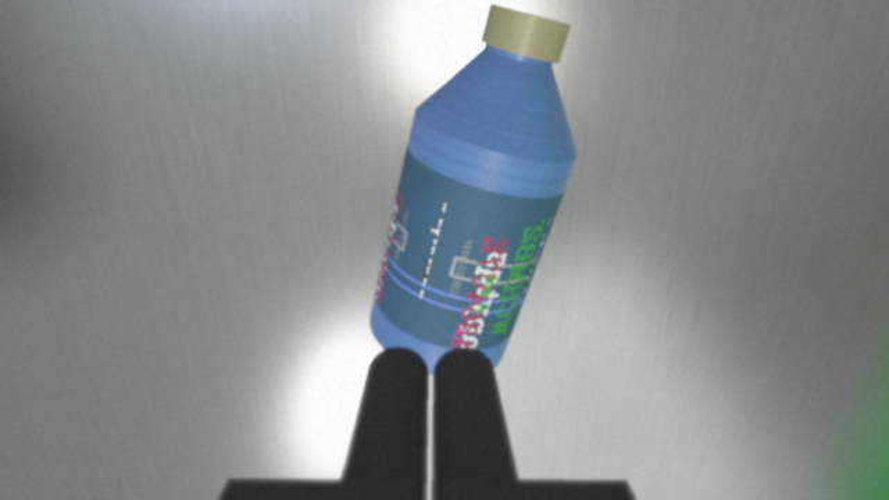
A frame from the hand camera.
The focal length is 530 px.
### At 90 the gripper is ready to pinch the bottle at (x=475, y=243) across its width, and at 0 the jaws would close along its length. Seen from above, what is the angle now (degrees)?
77

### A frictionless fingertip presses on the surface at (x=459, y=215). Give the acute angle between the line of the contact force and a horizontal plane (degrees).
75

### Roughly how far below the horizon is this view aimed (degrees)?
64

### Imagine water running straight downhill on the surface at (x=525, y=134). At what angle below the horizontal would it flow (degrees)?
38

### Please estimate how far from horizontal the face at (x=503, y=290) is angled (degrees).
32

